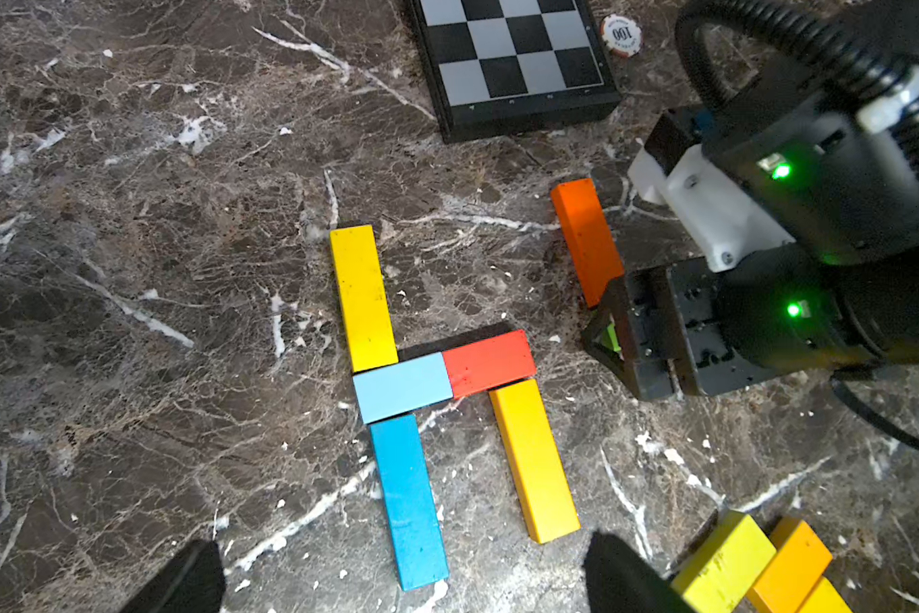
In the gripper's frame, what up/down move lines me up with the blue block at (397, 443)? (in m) 0.113 meters down.
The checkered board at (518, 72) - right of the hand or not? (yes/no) Yes.
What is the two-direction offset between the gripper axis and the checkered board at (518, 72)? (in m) 0.092 meters right, 0.076 meters up.
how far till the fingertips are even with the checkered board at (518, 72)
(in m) 0.315 meters.
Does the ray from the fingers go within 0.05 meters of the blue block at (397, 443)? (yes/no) No.
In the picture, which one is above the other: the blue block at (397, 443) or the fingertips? The blue block at (397, 443).
